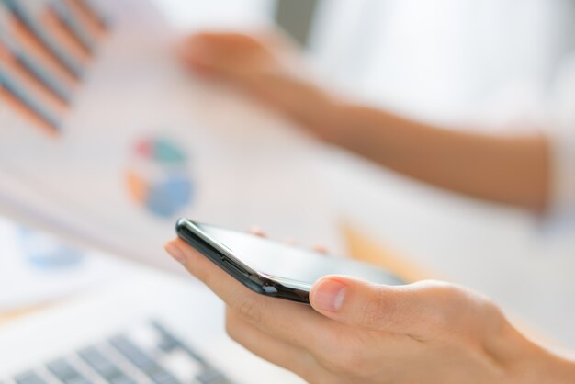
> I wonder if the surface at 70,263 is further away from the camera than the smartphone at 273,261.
yes
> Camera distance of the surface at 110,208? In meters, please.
Estimated at 0.587 m.
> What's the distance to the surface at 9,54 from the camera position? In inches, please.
Estimated at 22.7 in.
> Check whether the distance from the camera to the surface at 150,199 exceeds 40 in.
no
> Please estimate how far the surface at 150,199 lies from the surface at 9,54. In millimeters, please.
~126 mm
